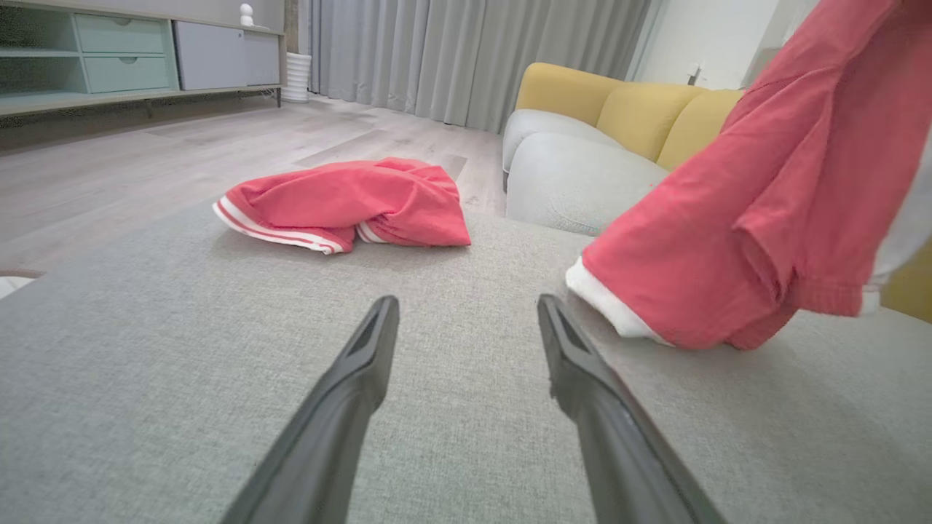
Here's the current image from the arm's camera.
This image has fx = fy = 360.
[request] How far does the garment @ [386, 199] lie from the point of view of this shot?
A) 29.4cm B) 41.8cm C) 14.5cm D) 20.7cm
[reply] A) 29.4cm
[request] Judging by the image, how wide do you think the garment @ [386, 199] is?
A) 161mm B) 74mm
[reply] B) 74mm
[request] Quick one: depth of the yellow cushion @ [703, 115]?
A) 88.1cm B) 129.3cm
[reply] B) 129.3cm
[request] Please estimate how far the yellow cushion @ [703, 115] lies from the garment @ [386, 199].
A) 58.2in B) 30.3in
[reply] A) 58.2in
